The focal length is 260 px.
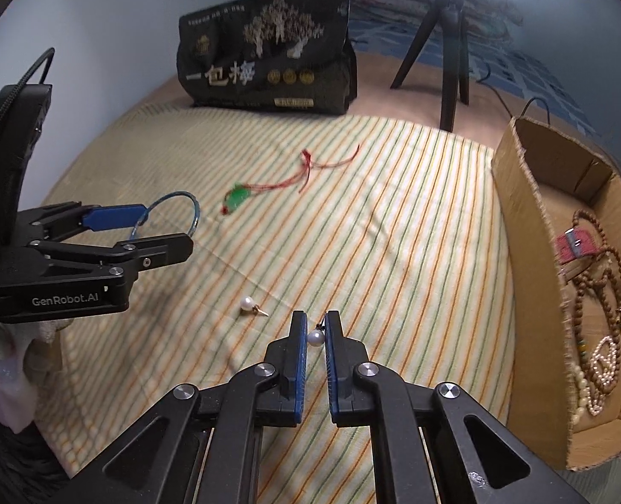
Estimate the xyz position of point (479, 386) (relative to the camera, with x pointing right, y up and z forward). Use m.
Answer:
(0.100, -0.080, 0.117)

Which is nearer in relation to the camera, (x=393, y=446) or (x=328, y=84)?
(x=393, y=446)

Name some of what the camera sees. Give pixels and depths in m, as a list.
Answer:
- cardboard box [529, 232]: 0.120 m
- pearl earring [315, 337]: 0.121 m

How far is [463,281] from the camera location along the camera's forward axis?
15.1 centimetres

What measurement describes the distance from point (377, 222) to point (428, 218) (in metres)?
0.041

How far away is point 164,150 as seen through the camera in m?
0.264

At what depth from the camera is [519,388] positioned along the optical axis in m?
0.101

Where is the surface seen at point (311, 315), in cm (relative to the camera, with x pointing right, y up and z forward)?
(0.0, -3.8, 15.3)

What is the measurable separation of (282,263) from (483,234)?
151 mm

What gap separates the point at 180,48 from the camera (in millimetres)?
243

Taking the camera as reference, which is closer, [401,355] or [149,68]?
[401,355]

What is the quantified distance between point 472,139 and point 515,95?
0.314 meters

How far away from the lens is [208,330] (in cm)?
15.3

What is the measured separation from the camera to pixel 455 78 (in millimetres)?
209

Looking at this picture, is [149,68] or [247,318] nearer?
[247,318]

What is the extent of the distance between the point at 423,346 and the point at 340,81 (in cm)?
24.9

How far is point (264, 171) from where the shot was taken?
222 mm

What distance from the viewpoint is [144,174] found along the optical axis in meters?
0.246
